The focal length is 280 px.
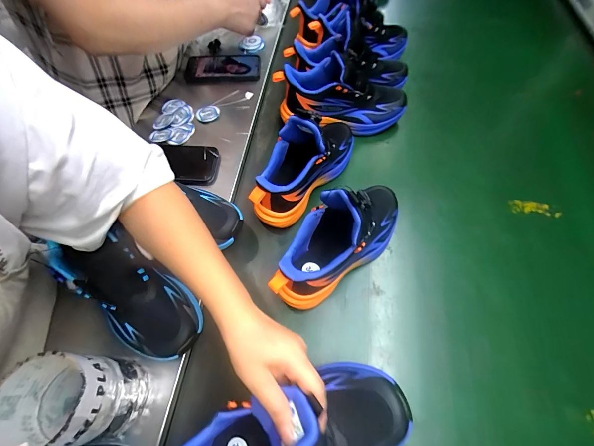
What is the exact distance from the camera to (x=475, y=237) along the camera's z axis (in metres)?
0.48

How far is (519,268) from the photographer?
450mm

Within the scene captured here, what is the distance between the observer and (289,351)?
24.3 centimetres

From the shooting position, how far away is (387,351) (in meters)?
0.39

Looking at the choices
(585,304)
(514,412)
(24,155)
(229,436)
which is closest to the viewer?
(24,155)

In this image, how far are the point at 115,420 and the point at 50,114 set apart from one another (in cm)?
32.6

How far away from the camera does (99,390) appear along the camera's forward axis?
278 millimetres

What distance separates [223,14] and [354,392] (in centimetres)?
59.9

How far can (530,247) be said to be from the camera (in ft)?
1.53

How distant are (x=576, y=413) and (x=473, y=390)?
0.12 metres

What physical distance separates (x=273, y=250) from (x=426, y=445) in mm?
320

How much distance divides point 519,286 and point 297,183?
1.229ft

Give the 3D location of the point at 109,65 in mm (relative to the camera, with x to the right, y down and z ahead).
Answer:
(-350, -295, 532)

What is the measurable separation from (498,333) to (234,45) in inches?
32.51

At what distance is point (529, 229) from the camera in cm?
48.7

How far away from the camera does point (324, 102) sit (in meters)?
0.53

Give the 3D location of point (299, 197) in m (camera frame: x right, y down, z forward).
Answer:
(0.004, -0.040, 0.446)

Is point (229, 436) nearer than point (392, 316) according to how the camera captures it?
Yes

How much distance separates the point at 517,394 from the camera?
371mm

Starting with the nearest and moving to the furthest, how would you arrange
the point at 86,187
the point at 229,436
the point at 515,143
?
the point at 86,187 → the point at 229,436 → the point at 515,143

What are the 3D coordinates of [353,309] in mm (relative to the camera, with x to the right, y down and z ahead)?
(84, 127, 420)

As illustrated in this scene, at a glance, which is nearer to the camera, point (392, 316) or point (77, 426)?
point (77, 426)

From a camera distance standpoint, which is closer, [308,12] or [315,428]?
[315,428]
